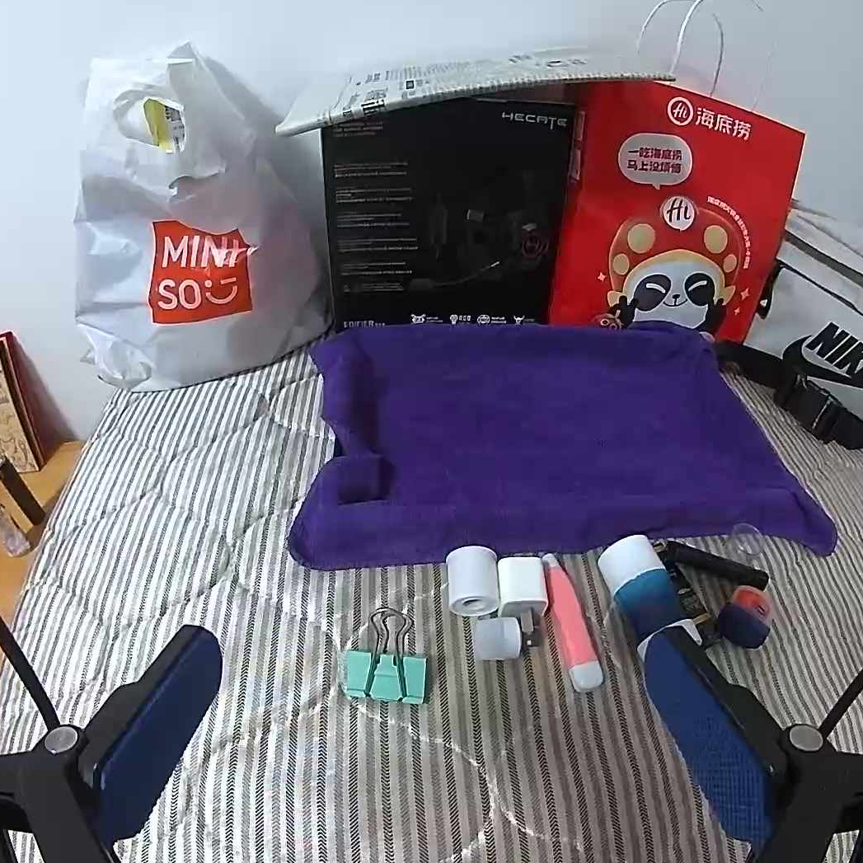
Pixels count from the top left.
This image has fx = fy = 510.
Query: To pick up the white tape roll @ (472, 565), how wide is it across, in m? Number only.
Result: 0.027
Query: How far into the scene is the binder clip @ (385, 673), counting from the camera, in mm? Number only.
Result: 246
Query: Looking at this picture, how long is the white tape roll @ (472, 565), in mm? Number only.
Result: 40
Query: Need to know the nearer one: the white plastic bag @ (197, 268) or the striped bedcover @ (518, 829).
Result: striped bedcover
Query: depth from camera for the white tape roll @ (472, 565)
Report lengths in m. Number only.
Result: 0.278
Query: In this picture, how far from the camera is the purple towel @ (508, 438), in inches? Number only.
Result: 14.9
